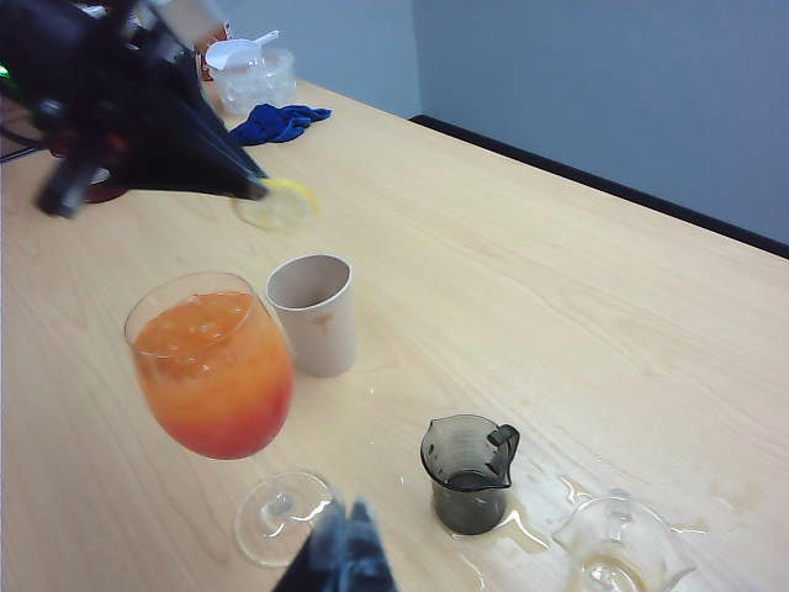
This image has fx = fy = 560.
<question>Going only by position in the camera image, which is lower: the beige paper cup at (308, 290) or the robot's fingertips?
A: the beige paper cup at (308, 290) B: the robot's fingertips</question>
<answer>B: the robot's fingertips</answer>
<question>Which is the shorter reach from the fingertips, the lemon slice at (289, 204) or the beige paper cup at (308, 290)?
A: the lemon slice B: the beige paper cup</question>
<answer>A: the lemon slice</answer>
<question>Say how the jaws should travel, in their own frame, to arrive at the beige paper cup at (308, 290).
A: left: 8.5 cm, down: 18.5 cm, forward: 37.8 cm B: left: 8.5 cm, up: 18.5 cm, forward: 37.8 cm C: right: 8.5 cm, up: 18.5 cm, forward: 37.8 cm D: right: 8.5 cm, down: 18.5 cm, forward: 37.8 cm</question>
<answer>A: left: 8.5 cm, down: 18.5 cm, forward: 37.8 cm</answer>
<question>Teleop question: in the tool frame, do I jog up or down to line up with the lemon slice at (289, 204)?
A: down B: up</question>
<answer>A: down</answer>
